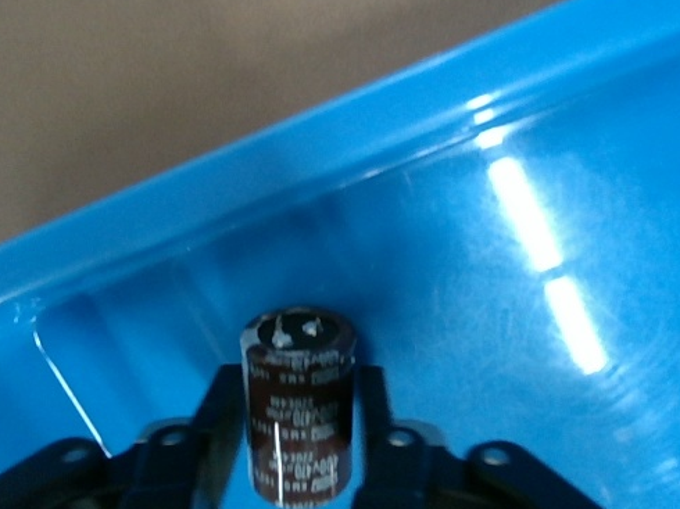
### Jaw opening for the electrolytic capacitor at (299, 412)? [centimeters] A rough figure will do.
It measures about 3 centimeters.

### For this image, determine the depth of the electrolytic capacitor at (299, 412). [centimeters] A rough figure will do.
Depth: 13 centimeters.

